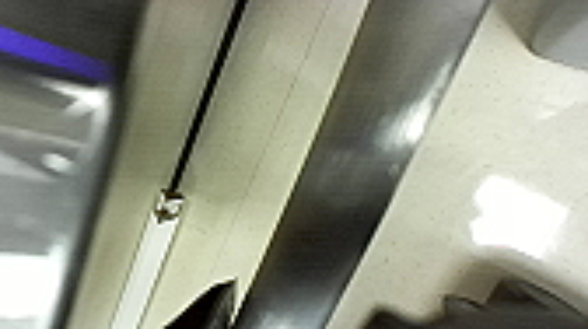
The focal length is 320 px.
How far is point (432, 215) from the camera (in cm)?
69.8
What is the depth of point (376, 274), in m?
0.739
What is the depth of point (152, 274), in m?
0.904
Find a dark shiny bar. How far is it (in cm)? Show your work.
Location: (369, 166)
Endpoints: (315, 142), (397, 181)
Apparent size = sqrt((397 - 315)^2 + (181 - 142)^2) = 91 px
Physical size ≈ 3.9 cm
Distance = focal length * physical size / apparent size = 320 * 3.9 / 91 = 13.7 cm
